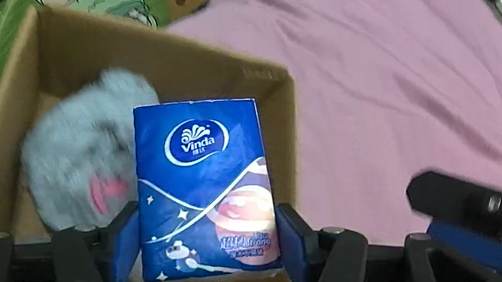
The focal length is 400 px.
Which way should I slide the picture under the crop box to centre the pink bed cover at 409,77, left or right? Answer in JSON.
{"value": "left"}
Suppose the image were accidentally flipped left-to-right. On which side of centre would the cardboard box at 61,48 then be, right or left? Answer in JSON.
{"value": "right"}
Suppose the image is rotated so its right edge becomes the top edge. Would the blue Vinda tissue pack at 204,190 be above or below the grey plush toy at 79,149? Answer in JSON.
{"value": "above"}
If the grey plush toy at 79,149 is handed over to where the blue Vinda tissue pack at 204,190 sits, which way does it travel in the image, right or left? Answer in JSON.
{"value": "right"}
